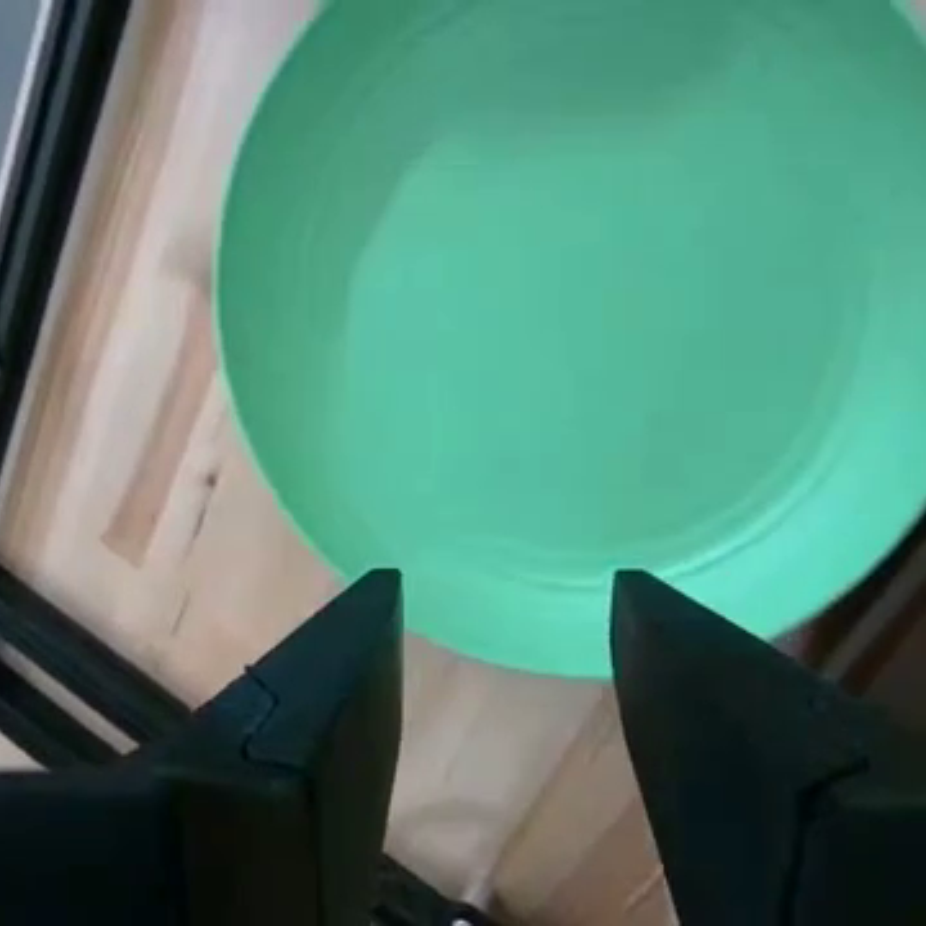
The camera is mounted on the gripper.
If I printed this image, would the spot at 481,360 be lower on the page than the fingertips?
No
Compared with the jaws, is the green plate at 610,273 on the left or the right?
Right
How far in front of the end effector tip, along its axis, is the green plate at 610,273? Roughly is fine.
8in
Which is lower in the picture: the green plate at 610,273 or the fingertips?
The fingertips
